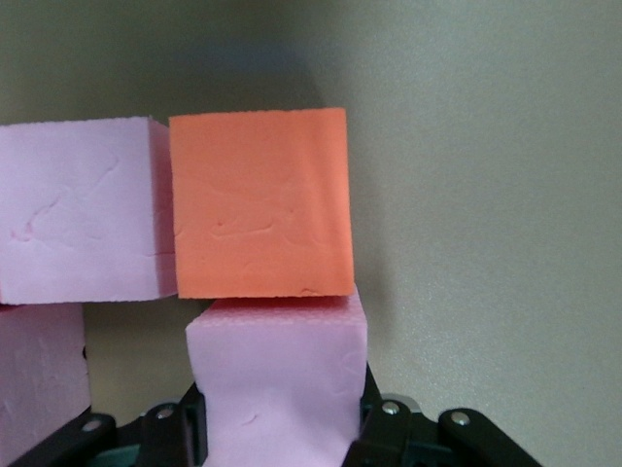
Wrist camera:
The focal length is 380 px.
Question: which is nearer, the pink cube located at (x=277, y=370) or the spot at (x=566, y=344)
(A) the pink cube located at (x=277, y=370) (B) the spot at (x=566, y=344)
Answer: A

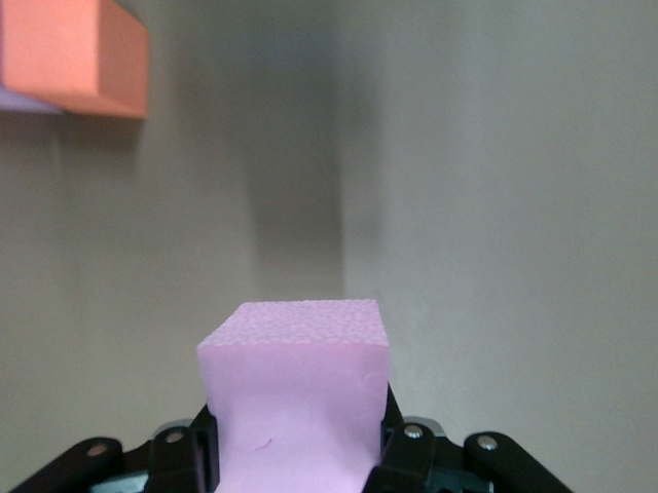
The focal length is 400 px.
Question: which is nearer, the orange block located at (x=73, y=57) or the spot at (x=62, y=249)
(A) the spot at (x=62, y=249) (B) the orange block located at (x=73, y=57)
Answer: B

